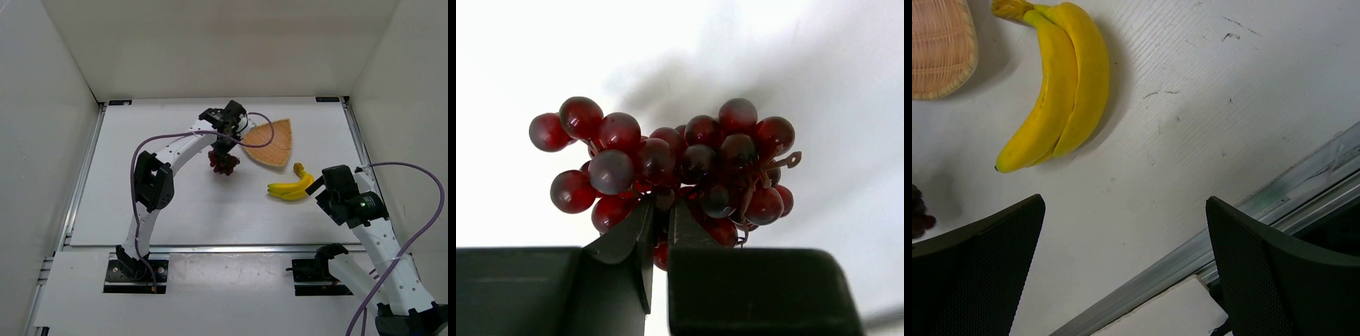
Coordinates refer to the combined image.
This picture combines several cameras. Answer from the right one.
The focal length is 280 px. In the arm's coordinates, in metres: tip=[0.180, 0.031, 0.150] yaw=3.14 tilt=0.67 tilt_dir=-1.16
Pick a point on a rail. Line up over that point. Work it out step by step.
Rail: at (1305, 188)
Spot straight below the gripper: (1173, 151)
Error right in the picture: about 0.127 m
Error up in the picture: about -0.029 m
Picture right, in the arm's axes = (cos(yaw), sin(yaw)) = (cos(3.14), sin(3.14)) = (-1.000, 0.002)
Picture up, in the arm's axes = (-sin(yaw), cos(yaw)) = (-0.002, -1.000)
Move = error right * picture right + error up * picture up = 0.127 * (-1.000, 0.002) + (-0.029) * (-0.002, -1.000) = (-0.127, 0.029) m
Goal = tip + move = (0.180, 0.031) + (-0.127, 0.029) = (0.053, 0.060) m
Distance to move = sqrt((-0.127)^2 + 0.029^2) = 0.130 m
Already lined up (within 0.02 m)? 0.130 >= 0.02, so no
